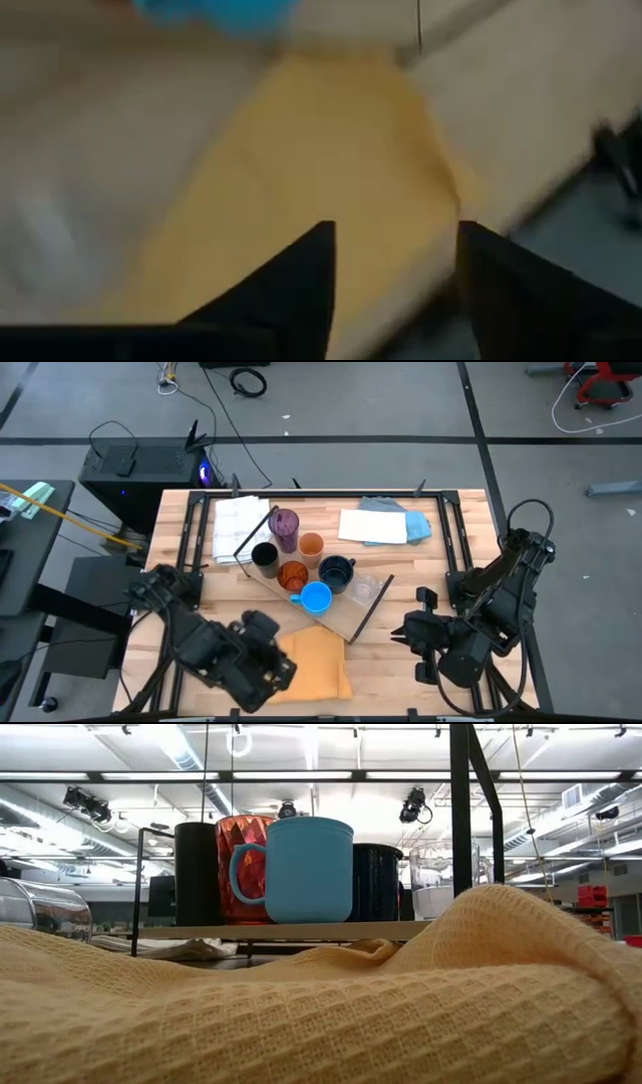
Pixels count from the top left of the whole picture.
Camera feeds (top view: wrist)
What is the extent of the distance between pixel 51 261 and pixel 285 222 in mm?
175

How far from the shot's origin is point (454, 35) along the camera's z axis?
42.6 centimetres

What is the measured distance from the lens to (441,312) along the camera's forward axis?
0.384 metres

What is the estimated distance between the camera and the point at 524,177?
43.8cm

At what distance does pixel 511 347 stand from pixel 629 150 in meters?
0.514

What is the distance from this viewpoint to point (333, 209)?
37.5 cm

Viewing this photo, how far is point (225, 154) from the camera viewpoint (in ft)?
1.185

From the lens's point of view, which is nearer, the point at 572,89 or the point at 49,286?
the point at 49,286

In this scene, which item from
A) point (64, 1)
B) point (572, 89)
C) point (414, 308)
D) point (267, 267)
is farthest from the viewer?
point (572, 89)

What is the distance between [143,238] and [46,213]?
0.070m

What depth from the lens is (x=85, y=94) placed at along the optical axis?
0.352 meters

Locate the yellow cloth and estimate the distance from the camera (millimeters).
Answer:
(319, 178), 374 millimeters

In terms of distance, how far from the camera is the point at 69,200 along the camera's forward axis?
34.7 centimetres

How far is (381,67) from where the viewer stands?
37.6 cm

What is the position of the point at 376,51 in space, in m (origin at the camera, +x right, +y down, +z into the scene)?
(0.048, -0.109, 0.363)

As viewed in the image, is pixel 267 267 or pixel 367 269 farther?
pixel 367 269

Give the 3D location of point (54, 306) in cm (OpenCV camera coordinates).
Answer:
(-19.7, 9.3, 34.3)

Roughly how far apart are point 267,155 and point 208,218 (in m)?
0.069
